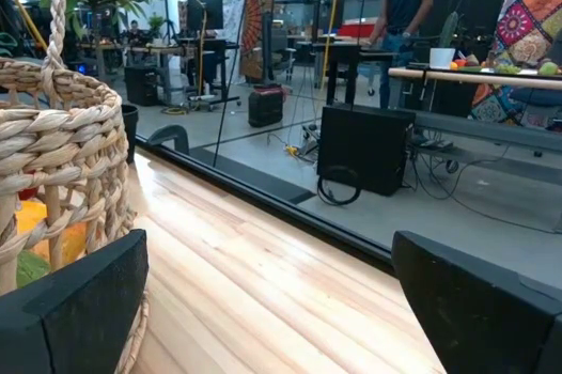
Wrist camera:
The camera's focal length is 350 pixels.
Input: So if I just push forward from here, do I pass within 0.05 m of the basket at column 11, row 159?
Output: no
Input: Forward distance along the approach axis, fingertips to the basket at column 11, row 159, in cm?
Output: 3.6 cm
